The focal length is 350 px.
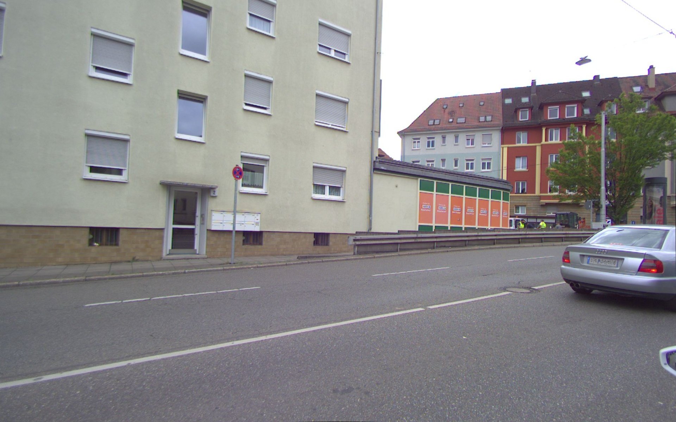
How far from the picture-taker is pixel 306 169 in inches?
549

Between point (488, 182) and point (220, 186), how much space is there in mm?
15334

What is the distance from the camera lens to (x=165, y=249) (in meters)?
11.5

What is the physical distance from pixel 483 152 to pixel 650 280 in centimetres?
4733

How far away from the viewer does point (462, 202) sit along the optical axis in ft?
62.9

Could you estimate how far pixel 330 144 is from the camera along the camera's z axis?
14.6 metres

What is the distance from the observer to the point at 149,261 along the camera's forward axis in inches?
406

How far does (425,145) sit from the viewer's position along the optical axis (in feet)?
172

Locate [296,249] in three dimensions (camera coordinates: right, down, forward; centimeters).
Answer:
(-173, 139, 1381)

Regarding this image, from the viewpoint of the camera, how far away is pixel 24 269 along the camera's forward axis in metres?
8.76

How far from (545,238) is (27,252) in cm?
2294

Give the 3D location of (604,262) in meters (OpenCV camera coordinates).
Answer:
(4.46, 0.79, 5.86)

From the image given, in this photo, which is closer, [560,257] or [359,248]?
[560,257]

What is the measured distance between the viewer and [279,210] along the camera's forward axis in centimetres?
1333

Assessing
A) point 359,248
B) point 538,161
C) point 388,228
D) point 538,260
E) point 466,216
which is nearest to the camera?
point 538,260

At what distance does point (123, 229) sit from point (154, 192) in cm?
137

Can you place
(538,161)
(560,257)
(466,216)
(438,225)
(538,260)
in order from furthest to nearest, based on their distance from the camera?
(538,161) → (466,216) → (438,225) → (538,260) → (560,257)

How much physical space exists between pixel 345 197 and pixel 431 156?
39.8 metres

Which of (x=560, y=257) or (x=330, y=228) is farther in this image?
(x=330, y=228)

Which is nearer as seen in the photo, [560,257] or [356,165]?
[560,257]

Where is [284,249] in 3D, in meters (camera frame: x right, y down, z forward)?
(-2.18, 1.34, 13.45)

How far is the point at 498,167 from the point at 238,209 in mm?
44603

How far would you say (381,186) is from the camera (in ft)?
53.0
